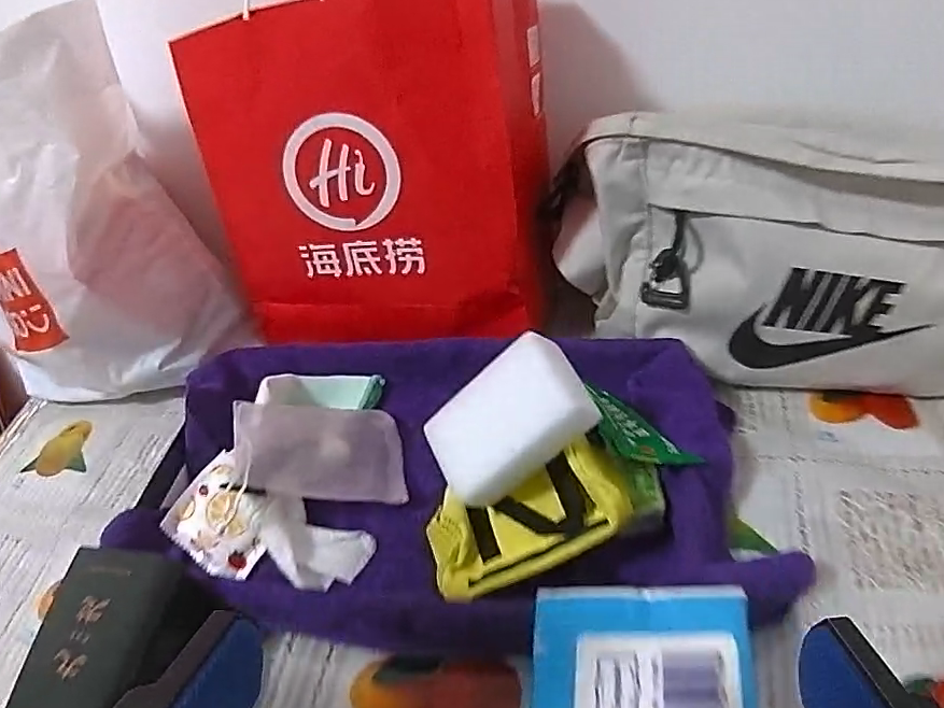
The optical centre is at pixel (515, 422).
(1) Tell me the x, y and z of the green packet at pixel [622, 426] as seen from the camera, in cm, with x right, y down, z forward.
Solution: (4.9, -0.4, 35.5)
